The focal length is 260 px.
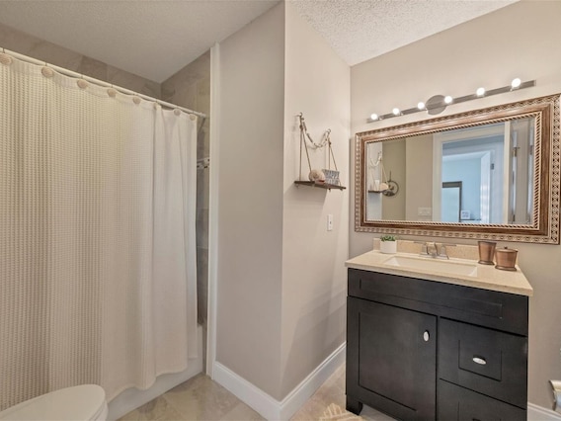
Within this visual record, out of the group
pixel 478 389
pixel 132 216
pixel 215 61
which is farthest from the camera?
pixel 215 61

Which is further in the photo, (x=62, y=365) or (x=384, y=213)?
(x=384, y=213)

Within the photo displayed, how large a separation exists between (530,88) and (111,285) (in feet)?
9.07

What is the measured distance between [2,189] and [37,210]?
0.16 metres

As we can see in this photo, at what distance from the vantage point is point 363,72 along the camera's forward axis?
2173 millimetres

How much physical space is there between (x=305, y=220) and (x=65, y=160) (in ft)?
4.71

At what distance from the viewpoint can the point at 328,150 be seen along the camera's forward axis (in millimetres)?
1923

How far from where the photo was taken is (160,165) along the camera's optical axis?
68.2 inches

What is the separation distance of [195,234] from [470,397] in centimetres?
184

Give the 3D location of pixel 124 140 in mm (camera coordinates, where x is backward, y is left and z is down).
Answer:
(-1574, 984, -440)

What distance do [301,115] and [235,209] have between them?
2.48 feet

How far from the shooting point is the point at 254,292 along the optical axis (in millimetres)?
1651

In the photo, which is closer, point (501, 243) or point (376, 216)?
point (501, 243)

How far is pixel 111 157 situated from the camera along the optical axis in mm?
1525

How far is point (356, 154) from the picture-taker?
7.18 ft

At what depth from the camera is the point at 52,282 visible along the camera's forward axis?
4.30ft

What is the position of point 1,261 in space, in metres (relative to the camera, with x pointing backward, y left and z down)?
(-1.17, 1.35, 0.25)

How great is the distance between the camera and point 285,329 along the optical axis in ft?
5.06

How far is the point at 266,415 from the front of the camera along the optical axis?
155cm

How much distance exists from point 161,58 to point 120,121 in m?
0.85

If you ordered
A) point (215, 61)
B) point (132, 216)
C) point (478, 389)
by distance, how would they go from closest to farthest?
point (478, 389) < point (132, 216) < point (215, 61)

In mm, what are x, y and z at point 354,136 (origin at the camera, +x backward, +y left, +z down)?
(-2205, -614, -621)

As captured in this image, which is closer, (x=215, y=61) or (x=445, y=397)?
(x=445, y=397)
